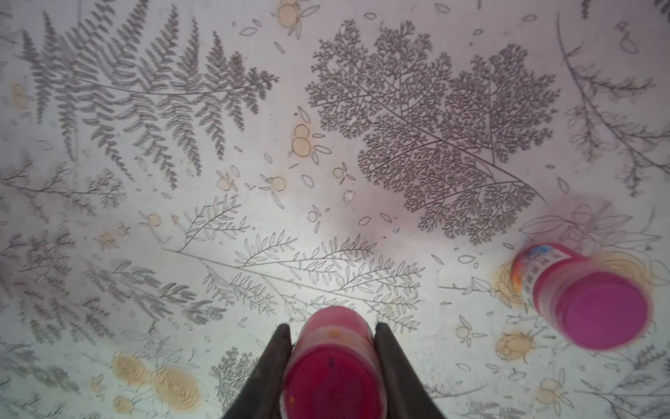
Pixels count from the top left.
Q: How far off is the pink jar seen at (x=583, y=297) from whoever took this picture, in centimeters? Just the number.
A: 9.4
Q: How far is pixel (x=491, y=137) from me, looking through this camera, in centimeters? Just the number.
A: 11.6
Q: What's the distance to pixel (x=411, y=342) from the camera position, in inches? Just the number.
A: 5.8
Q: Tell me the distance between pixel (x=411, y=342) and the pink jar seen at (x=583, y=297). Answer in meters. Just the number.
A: 0.086
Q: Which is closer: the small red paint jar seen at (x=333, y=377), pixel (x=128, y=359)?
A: small red paint jar seen at (x=333, y=377)
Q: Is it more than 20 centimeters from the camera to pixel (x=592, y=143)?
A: no
